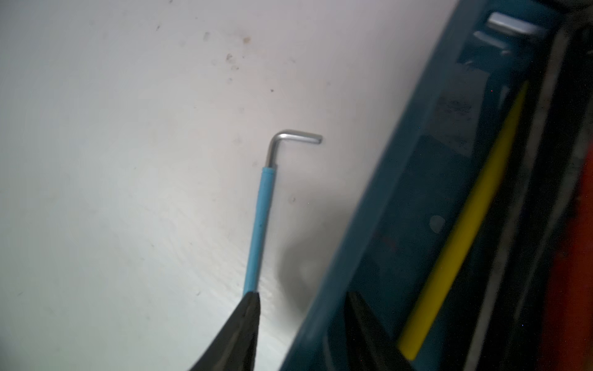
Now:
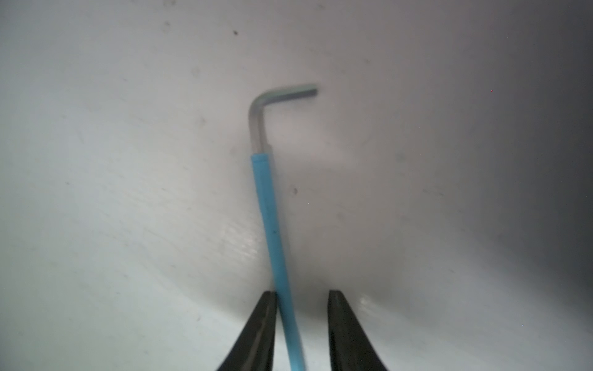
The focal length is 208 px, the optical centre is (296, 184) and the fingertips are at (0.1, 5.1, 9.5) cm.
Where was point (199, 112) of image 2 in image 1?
[238, 135]
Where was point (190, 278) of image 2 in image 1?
[201, 255]
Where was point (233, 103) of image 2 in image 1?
[262, 133]
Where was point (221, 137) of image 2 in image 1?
[248, 154]
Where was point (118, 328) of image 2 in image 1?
[133, 290]
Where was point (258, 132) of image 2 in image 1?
[270, 153]
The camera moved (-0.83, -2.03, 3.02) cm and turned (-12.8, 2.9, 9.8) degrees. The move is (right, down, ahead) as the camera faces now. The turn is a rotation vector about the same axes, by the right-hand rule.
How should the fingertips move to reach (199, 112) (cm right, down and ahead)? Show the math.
Match in image 1: (238, 135)
Lens distortion: small
Without the rotation = (238, 135) rotated by (12.8, -2.9, -9.8) degrees = (209, 94)
Parallax in y = 94 - 112 = -18 px
Pixels from centre = 94 - 184 = -90 px
Depth = (focal length * move down - pixels from centre * move ahead) / parallax = (208 * (-2.03) - (-90) * 3.02) / (-18) = (-422.24 - (-271.8)) / (-18) = -150.44 / (-18) = 8.4 cm
Right of the camera ≈ -3.9 cm
Down from the camera ≈ -2.7 cm
Offset = (right, down, depth) - fingertips = (-3.9, -2.7, 8.4) - (0.1, 5.1, 9.5) = (-4.0, -7.8, -1.1) cm
Would closing now pinch that exact spot? no
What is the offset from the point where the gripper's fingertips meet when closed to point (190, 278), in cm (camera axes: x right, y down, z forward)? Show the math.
Match in image 1: (201, 255)
Lens distortion: small
Without the rotation = (201, 255) rotated by (12.8, -2.9, -9.8) degrees = (203, 222)
Parallax in y = 222 - 278 = -56 px
Pixels from centre = 222 - 184 = 38 px
Depth = (focal length * move down - pixels from centre * move ahead) / parallax = (208 * (-2.03) - 38 * 3.02) / (-56) = (-422.24 - 114.76) / (-56) = -537 / (-56) = 9.6 cm
Right of the camera ≈ -4.9 cm
Down from the camera ≈ 4.0 cm
Offset = (right, down, depth) - fingertips = (-4.9, 4.0, 9.6) - (0.1, 5.1, 9.5) = (-5.0, -1.1, 0.1) cm
Would closing now pinch that exact spot? maybe
